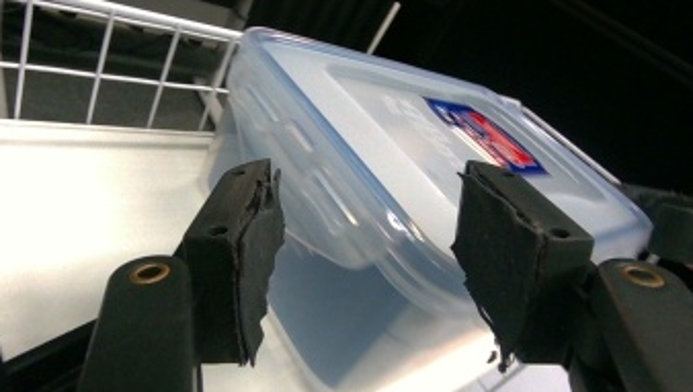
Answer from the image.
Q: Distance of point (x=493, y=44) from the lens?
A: About 116.4 cm
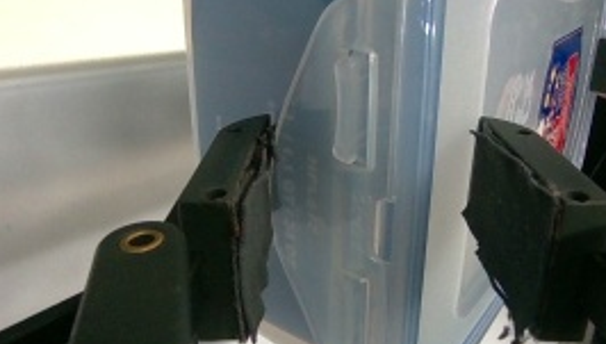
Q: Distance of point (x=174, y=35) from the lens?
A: About 29.3 cm
